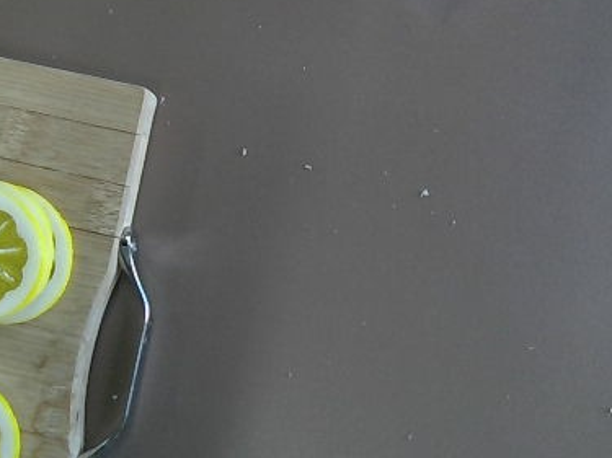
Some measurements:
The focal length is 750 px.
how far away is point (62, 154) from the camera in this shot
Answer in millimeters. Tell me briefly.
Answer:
The camera is separated from point (62, 154) by 323 millimeters.
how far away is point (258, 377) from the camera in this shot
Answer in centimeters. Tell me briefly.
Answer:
Along the camera's viewing axis, point (258, 377) is 33.3 centimeters out.
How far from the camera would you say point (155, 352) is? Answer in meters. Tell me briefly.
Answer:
Point (155, 352) lies at roughly 0.335 meters from the camera.
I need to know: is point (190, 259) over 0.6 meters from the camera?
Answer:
No
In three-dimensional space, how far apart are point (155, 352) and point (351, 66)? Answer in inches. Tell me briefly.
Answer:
In the real scene, point (155, 352) and point (351, 66) are separated by 6.1 inches, point to point.
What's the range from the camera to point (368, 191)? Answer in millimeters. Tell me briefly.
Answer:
From the lens, point (368, 191) is about 332 millimeters away.
